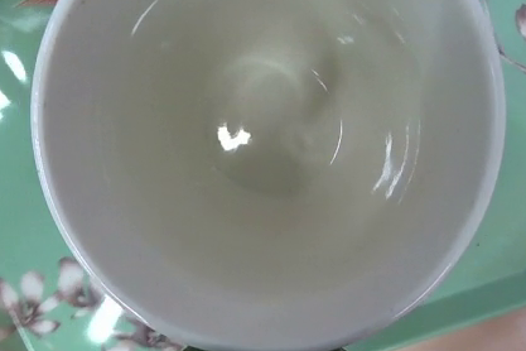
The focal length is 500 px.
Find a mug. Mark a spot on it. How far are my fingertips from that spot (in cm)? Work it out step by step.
Where the fingertips would meet: at (270, 307), depth ≈ 14.9 cm
Mug: at (225, 251), depth ≈ 11.5 cm
Forward = object depth - fingertip depth = 11.5 - 14.9 = -3.4 cm
Right of the fingertips ≈ -1.0 cm
Down from the fingertips ≈ -1.7 cm
Straight-line distance = √(forward² + right² + down²) = √((-3.4)² + (-1.0)² + (-1.7)²) = 3.9 cm
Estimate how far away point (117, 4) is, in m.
0.095
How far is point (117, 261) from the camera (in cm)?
9.5
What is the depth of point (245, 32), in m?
0.124
